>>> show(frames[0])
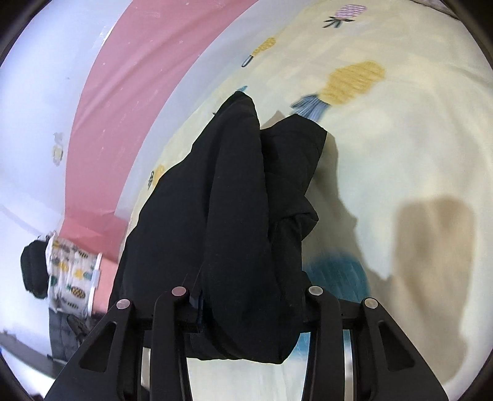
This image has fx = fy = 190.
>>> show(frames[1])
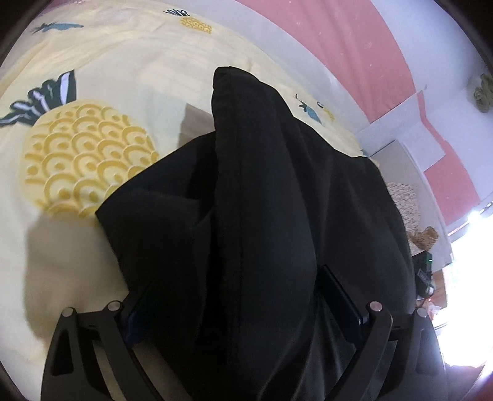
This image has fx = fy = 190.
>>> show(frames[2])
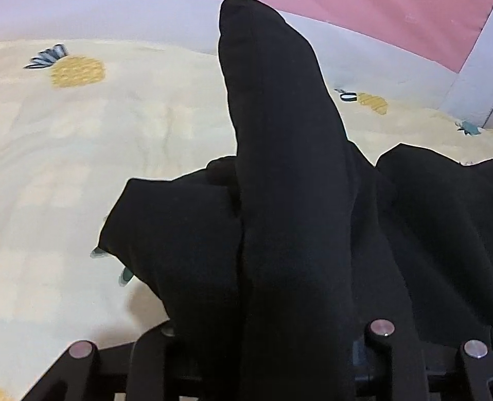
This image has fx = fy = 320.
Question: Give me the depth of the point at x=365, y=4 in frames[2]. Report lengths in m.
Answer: approximately 0.645 meters

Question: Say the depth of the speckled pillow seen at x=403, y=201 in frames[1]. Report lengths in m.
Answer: approximately 0.848 meters

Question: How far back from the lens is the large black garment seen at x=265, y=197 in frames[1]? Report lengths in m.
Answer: approximately 0.085 meters

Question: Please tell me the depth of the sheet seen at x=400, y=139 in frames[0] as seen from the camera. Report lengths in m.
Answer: approximately 0.130 meters

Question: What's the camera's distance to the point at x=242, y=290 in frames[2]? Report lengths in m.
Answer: approximately 0.085 meters

